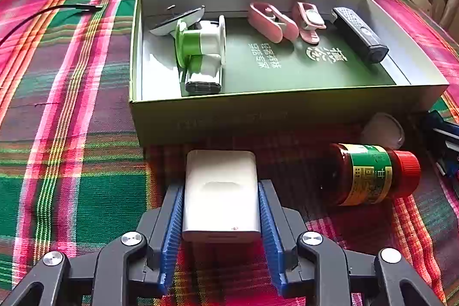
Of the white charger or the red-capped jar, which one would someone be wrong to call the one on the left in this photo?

the red-capped jar

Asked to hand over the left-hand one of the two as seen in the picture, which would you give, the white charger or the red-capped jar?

the white charger

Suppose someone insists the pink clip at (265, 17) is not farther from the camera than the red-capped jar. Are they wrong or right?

wrong

